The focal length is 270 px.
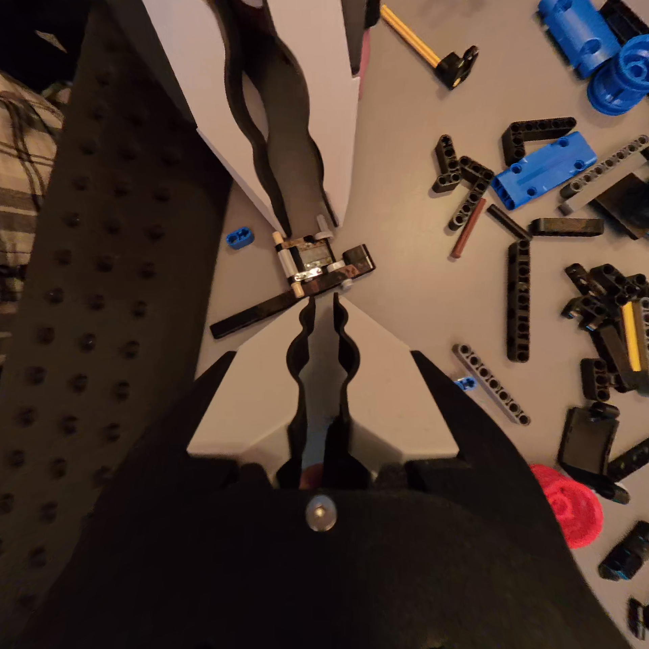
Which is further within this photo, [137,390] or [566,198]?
[566,198]

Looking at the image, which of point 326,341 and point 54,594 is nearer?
point 54,594

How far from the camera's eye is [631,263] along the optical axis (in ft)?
0.526

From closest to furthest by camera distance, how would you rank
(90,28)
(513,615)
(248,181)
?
(513,615) → (248,181) → (90,28)

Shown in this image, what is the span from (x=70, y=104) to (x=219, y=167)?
0.090 metres

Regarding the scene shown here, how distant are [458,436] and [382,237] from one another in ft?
0.420

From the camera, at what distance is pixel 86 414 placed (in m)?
0.140

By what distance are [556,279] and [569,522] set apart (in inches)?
5.06

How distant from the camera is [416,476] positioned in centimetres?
6.1

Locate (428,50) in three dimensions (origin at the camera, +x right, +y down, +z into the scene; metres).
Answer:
(0.065, -0.170, 0.169)

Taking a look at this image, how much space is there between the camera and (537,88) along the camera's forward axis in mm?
172

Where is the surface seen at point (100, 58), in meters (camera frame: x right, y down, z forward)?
(-0.130, -0.154, 0.157)

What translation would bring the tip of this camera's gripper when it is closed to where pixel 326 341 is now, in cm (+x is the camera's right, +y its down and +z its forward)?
(0.0, 2.5, 0.9)

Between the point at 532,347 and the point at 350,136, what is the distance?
0.495ft

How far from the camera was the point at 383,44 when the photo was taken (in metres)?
0.177

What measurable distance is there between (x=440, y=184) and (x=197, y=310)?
0.159 m

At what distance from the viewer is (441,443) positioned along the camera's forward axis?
0.215ft

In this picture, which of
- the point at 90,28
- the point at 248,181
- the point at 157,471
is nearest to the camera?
the point at 157,471

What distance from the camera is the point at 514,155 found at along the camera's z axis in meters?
0.160

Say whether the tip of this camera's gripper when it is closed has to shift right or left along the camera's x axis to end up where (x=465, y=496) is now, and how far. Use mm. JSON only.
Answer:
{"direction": "right", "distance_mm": 28}

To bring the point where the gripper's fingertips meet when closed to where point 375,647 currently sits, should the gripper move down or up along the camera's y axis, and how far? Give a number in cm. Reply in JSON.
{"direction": "down", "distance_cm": 5.8}

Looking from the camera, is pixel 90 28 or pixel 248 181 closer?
pixel 248 181

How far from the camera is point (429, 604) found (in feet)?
0.130

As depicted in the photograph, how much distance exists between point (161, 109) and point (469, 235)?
0.624 ft

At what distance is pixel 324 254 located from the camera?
0.161m

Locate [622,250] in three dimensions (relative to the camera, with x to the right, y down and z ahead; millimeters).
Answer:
(177, -44, 161)

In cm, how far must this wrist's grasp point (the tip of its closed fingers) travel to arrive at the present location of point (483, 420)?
9.9
